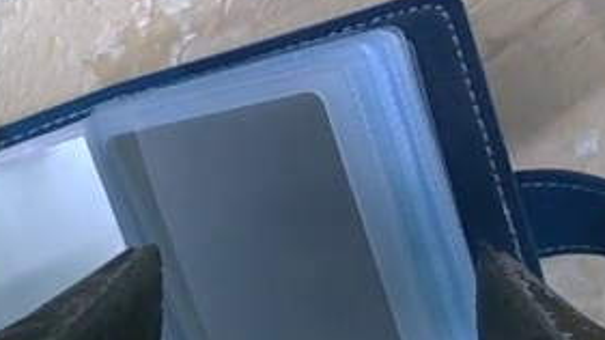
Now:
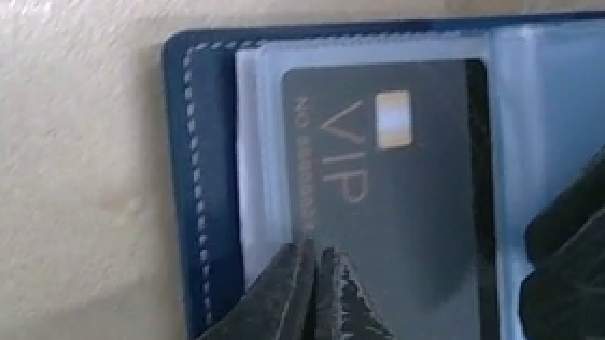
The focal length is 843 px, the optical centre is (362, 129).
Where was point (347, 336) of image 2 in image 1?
on the gripper
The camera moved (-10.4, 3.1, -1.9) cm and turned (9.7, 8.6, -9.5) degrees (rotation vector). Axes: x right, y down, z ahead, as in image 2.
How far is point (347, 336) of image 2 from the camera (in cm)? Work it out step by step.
In image 1: it moves with the camera, so can't triangulate
Estimated depth ~ 10.1 cm
